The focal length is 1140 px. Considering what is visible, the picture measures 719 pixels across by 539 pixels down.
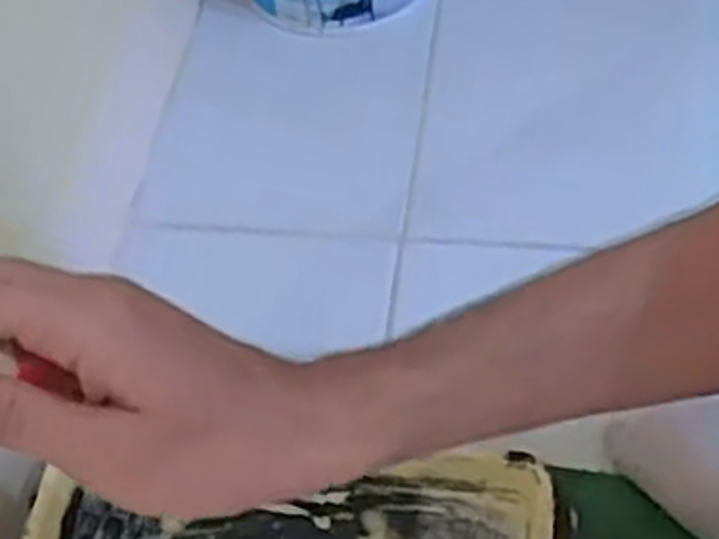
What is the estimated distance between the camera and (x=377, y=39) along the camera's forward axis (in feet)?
3.057

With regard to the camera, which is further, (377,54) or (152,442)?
(377,54)

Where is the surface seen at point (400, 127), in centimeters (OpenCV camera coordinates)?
(3.2, -11.4, 89.6)

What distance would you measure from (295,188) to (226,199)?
52 mm

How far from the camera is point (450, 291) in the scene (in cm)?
80.8

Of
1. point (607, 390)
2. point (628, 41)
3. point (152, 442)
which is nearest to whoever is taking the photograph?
point (152, 442)

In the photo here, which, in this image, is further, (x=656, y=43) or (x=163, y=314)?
(x=656, y=43)

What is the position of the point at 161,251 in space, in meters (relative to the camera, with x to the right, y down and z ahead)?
(-0.144, -0.014, 0.828)

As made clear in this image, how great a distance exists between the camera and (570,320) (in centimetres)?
39.3

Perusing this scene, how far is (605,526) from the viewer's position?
662 millimetres

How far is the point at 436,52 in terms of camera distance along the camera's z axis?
0.922 meters

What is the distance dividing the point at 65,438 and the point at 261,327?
46.7 centimetres

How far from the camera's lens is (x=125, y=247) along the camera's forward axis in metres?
0.822

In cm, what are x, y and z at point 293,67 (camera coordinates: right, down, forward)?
(-5.4, -16.6, 92.2)

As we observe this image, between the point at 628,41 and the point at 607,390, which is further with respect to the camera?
the point at 628,41

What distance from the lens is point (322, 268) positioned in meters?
0.822

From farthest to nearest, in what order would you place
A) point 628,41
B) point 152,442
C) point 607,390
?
point 628,41, point 607,390, point 152,442

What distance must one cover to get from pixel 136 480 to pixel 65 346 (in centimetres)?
4.7

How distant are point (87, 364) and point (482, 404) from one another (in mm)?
129

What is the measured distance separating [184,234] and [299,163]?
102 millimetres

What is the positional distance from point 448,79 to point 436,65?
0.025 metres

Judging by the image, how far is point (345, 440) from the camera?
0.374m

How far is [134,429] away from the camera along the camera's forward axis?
1.167 ft
